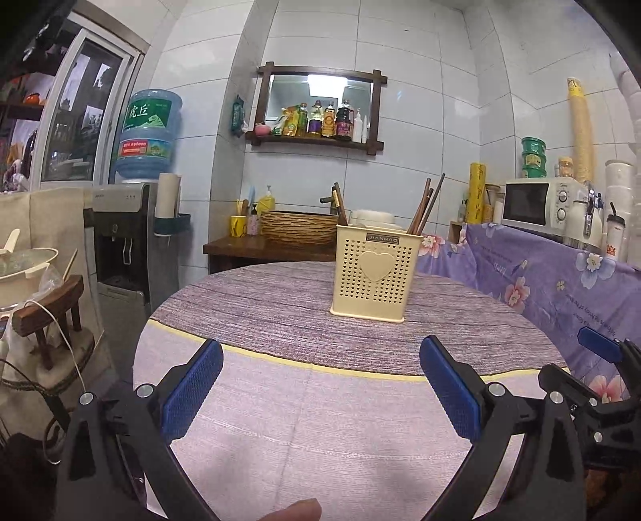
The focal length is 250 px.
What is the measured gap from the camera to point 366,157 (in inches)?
50.38

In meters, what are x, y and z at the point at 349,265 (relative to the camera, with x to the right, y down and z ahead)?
(0.046, -0.006, 0.395)

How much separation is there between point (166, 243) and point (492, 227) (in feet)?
4.706

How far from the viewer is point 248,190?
4.318 feet

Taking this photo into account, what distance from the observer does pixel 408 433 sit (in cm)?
17.7

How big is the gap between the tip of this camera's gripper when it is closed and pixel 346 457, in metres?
0.119

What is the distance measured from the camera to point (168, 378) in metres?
0.070

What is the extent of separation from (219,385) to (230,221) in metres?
1.118

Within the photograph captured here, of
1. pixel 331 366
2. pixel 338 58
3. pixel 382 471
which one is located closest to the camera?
pixel 382 471

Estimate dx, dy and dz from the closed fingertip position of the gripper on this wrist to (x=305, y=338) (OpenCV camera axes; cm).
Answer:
(-2.3, 6.2, 20.5)

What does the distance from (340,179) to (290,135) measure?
14.68 inches

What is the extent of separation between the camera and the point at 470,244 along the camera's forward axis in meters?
1.118

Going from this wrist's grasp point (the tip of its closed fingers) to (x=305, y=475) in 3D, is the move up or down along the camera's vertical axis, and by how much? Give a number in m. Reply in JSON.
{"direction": "down", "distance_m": 0.117}

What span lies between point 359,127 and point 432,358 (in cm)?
134.7

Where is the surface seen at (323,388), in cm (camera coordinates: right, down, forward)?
(0.3, 12.6, 23.9)

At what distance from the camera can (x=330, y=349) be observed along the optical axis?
0.315 meters

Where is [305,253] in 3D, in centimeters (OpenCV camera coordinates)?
(-6.2, -5.9, 93.2)

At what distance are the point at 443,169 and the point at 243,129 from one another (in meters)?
1.158

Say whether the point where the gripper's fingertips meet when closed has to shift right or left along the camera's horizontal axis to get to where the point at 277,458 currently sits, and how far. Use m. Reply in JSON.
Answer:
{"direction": "left", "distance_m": 0.034}

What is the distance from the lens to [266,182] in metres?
1.309

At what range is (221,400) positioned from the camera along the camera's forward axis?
0.199 meters

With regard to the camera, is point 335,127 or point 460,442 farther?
point 335,127

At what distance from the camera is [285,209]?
1348mm

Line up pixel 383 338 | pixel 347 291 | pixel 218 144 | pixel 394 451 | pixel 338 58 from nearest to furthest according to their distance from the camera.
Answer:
1. pixel 394 451
2. pixel 383 338
3. pixel 347 291
4. pixel 218 144
5. pixel 338 58

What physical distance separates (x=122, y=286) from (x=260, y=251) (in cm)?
60.8

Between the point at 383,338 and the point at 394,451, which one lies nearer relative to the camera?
the point at 394,451
